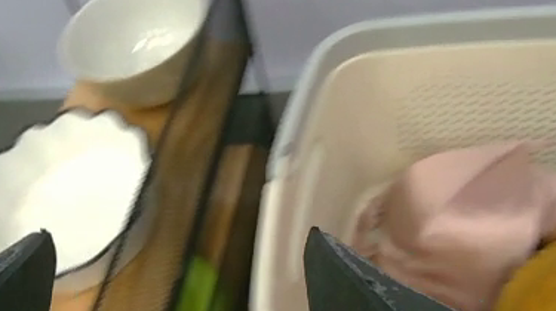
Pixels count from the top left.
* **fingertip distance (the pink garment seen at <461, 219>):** 32.3 cm
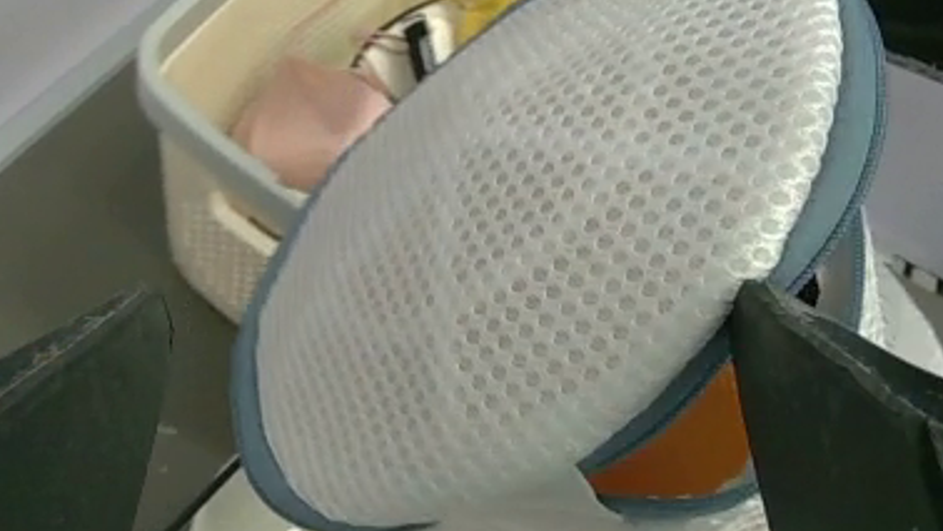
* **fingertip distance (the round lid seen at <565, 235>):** 3.5 cm
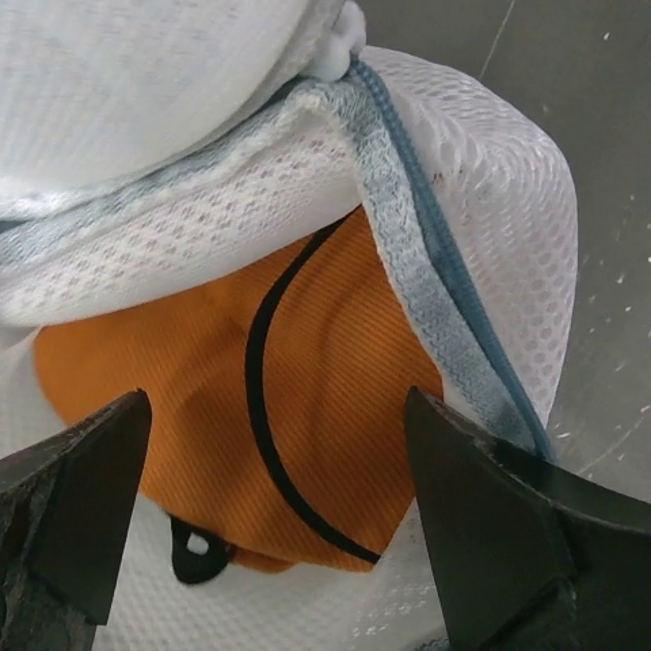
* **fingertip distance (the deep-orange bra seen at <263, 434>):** 3.4 cm
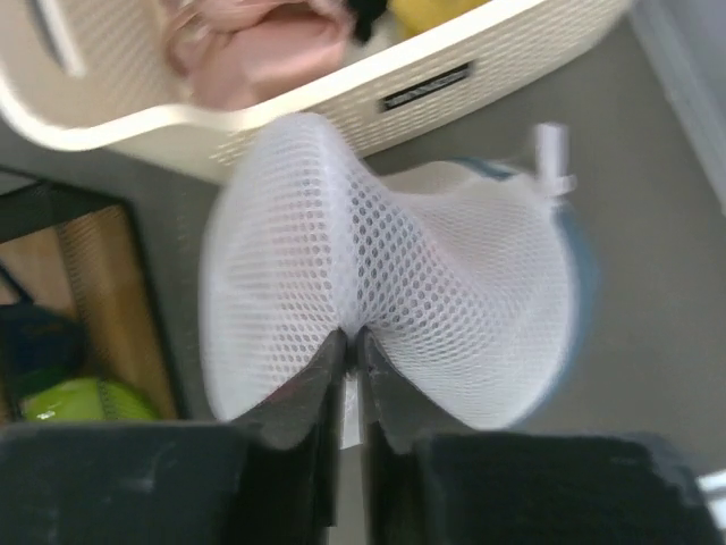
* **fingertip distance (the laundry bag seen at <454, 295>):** 4.1 cm
